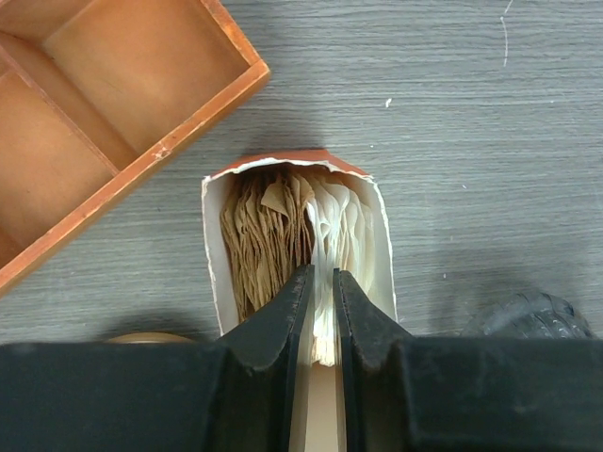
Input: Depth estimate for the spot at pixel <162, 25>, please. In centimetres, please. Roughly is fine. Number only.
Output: 23
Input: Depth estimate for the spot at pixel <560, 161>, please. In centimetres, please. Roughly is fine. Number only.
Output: 27
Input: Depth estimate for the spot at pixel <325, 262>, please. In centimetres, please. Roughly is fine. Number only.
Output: 16
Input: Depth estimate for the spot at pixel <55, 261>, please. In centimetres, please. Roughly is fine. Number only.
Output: 25
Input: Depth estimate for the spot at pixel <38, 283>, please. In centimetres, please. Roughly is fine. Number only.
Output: 26
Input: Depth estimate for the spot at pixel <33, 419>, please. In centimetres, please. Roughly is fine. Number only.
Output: 3
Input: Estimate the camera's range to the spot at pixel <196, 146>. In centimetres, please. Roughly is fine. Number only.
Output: 25
